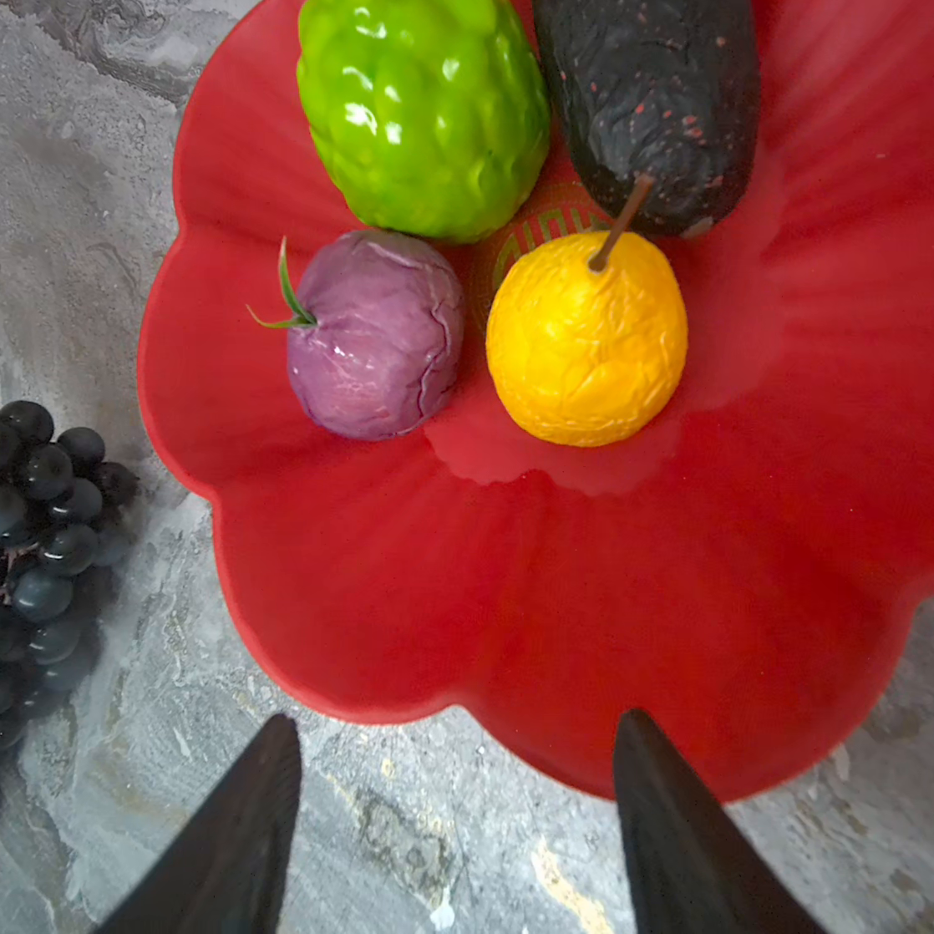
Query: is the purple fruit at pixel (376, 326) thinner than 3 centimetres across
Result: No
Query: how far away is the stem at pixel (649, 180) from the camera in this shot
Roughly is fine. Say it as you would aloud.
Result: Twelve centimetres
